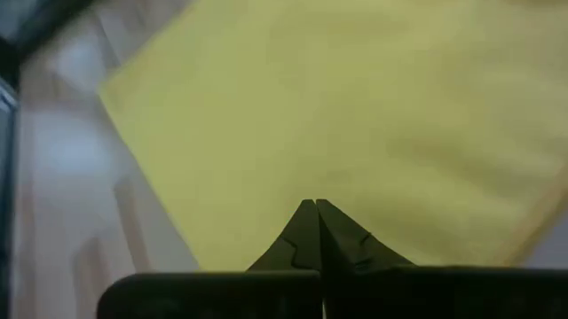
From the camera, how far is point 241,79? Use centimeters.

20.1 cm

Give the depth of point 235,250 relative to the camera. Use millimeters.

140 mm

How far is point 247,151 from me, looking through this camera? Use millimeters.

167 mm

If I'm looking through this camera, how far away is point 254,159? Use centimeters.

16.2 cm

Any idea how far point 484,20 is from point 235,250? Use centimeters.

16.7 cm

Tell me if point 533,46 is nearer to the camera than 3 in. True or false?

false

